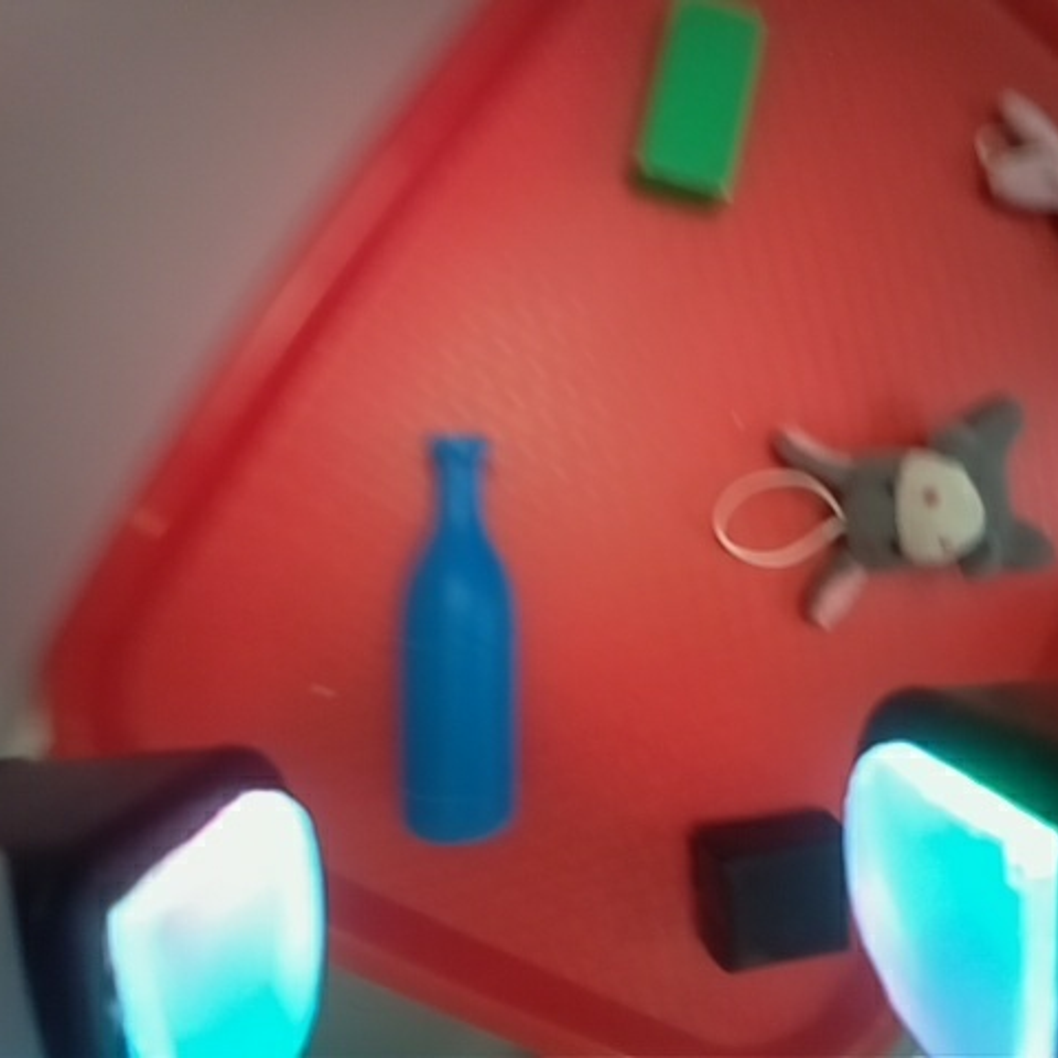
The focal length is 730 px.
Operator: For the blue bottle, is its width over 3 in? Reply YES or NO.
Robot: NO
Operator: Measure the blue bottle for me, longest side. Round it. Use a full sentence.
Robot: At full length, the blue bottle measures close to 4 in.
